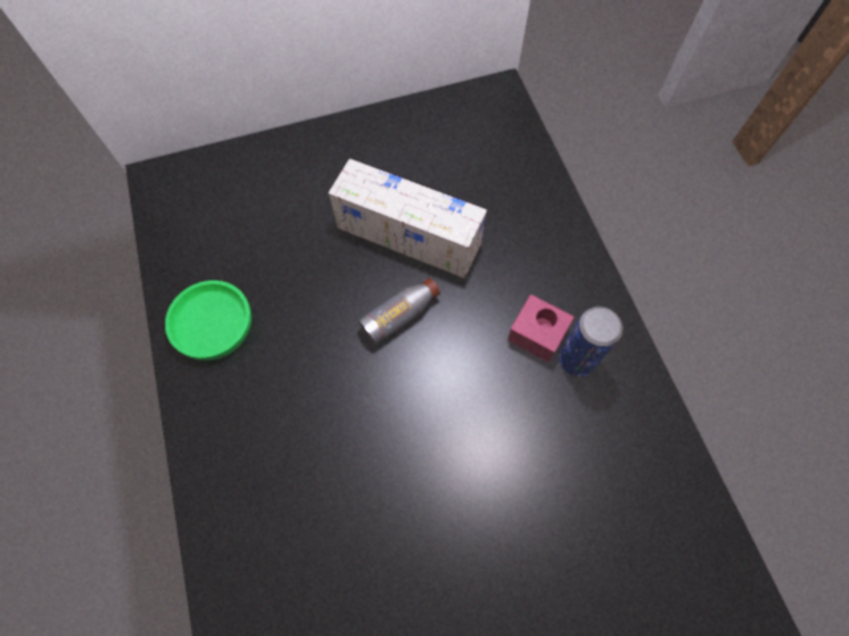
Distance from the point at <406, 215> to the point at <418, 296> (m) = 0.117
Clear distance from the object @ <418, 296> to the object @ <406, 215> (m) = 0.034
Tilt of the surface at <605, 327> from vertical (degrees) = 90
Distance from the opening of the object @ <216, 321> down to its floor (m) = 0.019
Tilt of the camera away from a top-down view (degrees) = 23
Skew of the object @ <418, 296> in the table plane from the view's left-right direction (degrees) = 37
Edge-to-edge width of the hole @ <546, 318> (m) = 0.031
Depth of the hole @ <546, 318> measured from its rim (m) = 0.037
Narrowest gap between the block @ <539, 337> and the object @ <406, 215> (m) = 0.104
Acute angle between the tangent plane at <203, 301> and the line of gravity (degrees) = 88
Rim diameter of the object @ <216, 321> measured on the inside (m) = 0.111
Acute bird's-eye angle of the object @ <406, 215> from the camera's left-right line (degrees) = 24
